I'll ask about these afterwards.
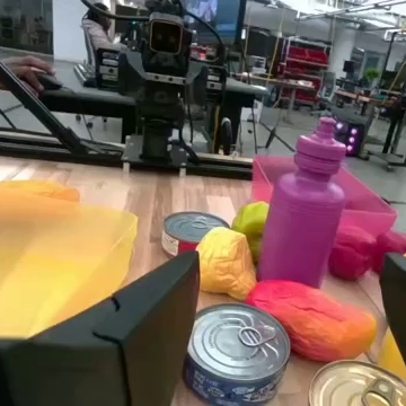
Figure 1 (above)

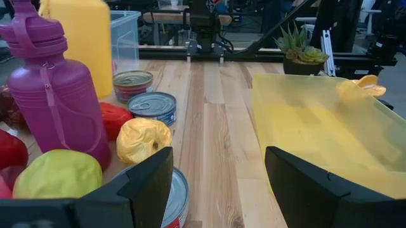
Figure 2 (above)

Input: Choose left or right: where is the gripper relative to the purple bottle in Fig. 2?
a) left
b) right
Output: b
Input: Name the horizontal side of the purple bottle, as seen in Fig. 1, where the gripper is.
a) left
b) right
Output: a
